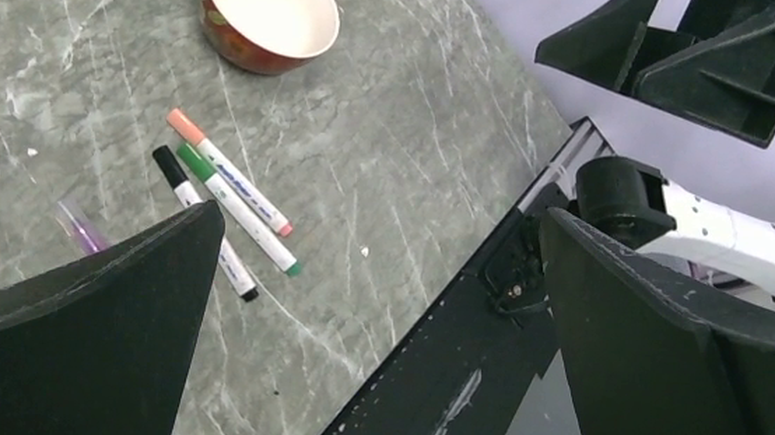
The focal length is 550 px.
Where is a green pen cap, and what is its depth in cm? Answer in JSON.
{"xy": [190, 157], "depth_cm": 38.8}
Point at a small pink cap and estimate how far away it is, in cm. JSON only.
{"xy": [178, 120], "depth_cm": 39.3}
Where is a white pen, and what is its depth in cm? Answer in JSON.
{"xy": [234, 269], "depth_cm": 36.9}
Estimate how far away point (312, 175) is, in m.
0.45
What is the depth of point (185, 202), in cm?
37.4
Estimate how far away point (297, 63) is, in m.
0.43
